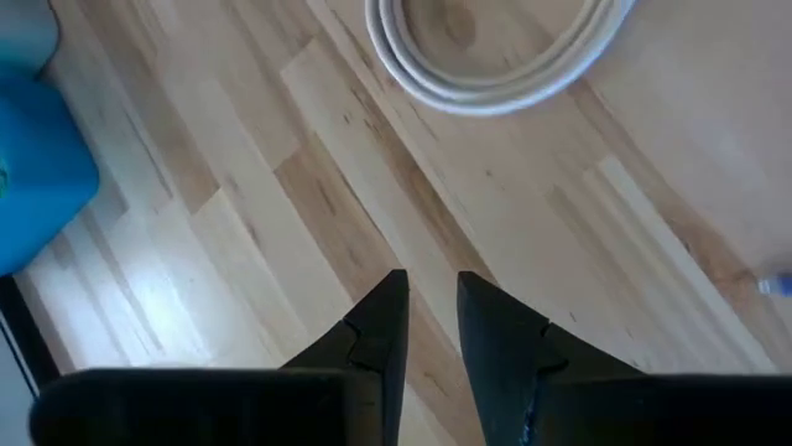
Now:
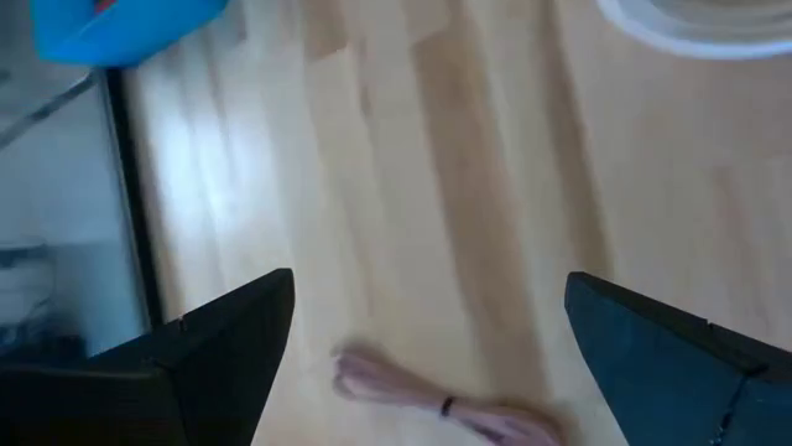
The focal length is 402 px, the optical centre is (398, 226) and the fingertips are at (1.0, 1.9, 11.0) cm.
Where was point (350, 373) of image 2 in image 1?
out of view
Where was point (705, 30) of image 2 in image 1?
[494, 94]
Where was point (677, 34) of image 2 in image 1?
[477, 103]
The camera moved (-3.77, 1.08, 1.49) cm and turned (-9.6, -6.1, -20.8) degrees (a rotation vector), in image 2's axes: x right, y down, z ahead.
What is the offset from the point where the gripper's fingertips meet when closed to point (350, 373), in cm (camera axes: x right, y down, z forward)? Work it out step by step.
Match in image 1: out of view, so can't triangulate
Depth ≈ 28.5 cm
Right of the camera = (x − centre x) × depth / focal length = (350 − 398) × 28.5 / 402 = -3.4 cm
Down from the camera = (y − centre y) × depth / focal length = (373 − 226) × 28.5 / 402 = 10.4 cm
From the fingertips = (right, down, depth) − fingertips = (-3.4, 10.4, 28.5) − (1.0, 1.9, 11.0) = (-4.4, 8.5, 17.5) cm
Is that point where the fingertips would close? no
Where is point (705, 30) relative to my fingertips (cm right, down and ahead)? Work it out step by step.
Match in image 1: (494, 94)
Lens distortion: small
With the camera's turn undone = (494, 94) rotated by (9.6, 6.1, 20.8) degrees = (606, 66)
Parallax in x = 606 − 705 = -99 px
Pixels from centre = 606 − 398 = 208 px
Depth = (focal length × move right − pixels from centre × move ahead) / parallax = (402 × (-3.77) − 208 × 1.49) / (-99) = (-1515.54 − 309.92) / (-99) = -1825.46 / (-99) = 18.4 cm
Right of the camera ≈ 14.3 cm
Down from the camera ≈ -9.2 cm
From the fingertips = (right, down, depth) − fingertips = (14.3, -9.2, 18.4) − (1.0, 1.9, 11.0) = (13.3, -11.1, 7.4) cm
Is that point where the fingertips would close? no
